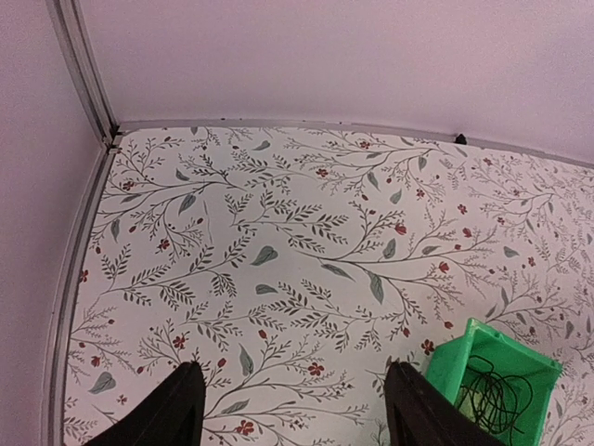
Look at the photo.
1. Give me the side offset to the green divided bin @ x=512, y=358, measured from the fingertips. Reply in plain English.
Measured left/right from the fingertips, the green divided bin sits 8.6 in right.
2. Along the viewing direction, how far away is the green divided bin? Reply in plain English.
Measured from the camera, the green divided bin is 9.6 in away.
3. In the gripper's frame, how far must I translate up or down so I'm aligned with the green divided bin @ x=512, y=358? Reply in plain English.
The TCP, moving up or down in gripper coordinates to center on the green divided bin @ x=512, y=358, needs to go 5.7 in down.
